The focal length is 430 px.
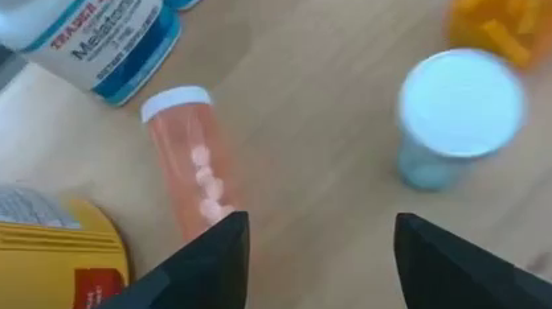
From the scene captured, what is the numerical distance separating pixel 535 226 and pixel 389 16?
0.095m

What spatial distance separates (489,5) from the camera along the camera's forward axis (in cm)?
12.7

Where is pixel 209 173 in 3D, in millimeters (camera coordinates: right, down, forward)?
(-25, 7, 161)

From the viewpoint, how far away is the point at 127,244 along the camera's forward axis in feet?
0.576

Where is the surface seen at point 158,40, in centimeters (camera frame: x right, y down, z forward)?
(-4.9, -4.8, 17.9)

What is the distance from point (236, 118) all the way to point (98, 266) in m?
0.076

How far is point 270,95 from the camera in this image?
176 mm

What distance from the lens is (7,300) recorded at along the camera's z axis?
0.116m

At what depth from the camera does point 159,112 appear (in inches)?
6.43

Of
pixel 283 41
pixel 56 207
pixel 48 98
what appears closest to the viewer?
pixel 56 207

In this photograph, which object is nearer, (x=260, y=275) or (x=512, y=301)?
(x=512, y=301)

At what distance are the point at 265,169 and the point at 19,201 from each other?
0.085 metres

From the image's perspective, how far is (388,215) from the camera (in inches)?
6.12

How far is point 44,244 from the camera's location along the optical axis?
0.436 ft

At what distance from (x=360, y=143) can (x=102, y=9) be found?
4.12 inches

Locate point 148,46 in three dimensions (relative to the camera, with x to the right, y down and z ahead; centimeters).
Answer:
(-5.2, -4.4, 17.7)

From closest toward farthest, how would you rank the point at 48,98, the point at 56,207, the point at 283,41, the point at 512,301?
the point at 512,301 < the point at 56,207 < the point at 283,41 < the point at 48,98

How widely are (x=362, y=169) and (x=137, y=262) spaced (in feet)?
0.317

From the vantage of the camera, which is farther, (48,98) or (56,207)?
(48,98)

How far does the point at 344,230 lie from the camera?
15.8 cm

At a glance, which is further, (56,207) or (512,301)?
(56,207)

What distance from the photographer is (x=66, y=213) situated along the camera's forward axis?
154 millimetres

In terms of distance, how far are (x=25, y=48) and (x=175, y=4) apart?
2.63 inches
